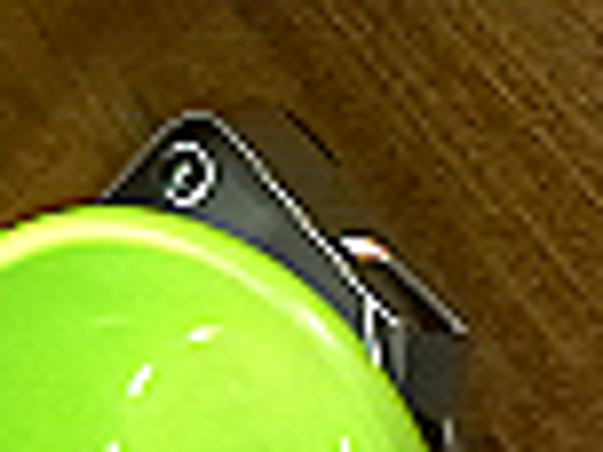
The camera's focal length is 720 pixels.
Of point 440,408 and point 67,289, which sits deeper in the scene? Answer: Ranking point 440,408 and point 67,289 by depth, the farther comes out as point 440,408.
Between the large green bowl at pixel 154,424 and point 440,408, how far is it? In centimetres, please. Answer: The large green bowl at pixel 154,424 lies at a distance from point 440,408 of about 47.4 cm.
From this vantage point, how far off is the large green bowl at pixel 154,424? In centimetres, please. Answer: Relative to the camera, the large green bowl at pixel 154,424 sits at a depth of 18.0 cm.
Estimate the distance between the camera and point 472,265. In centimetres, please. Answer: The camera sees point 472,265 at a depth of 80.6 cm.
